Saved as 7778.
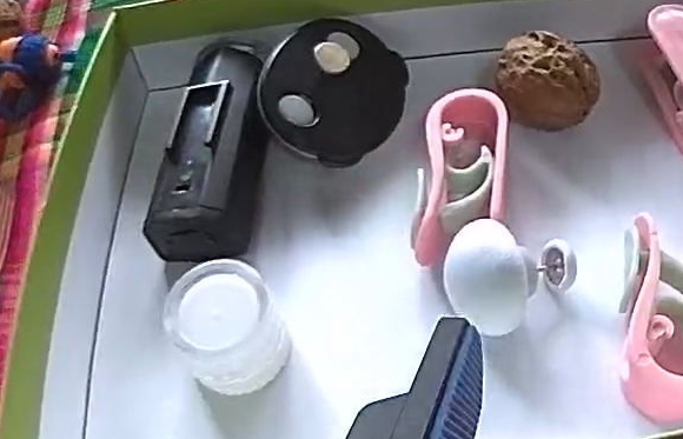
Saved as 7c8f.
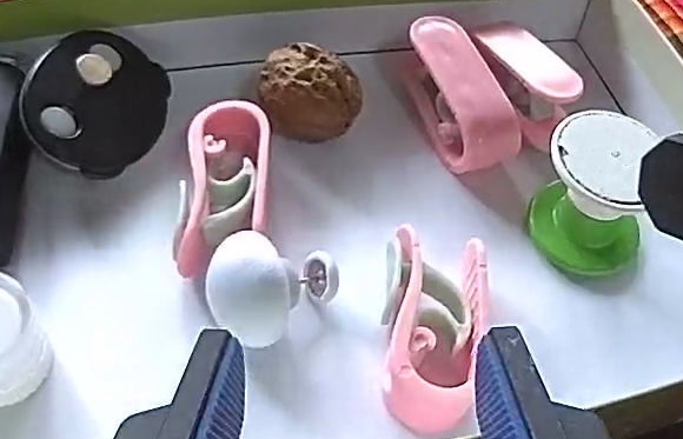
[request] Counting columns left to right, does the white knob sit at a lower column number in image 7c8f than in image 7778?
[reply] yes
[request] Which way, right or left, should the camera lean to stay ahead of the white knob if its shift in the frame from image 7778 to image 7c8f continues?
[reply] left
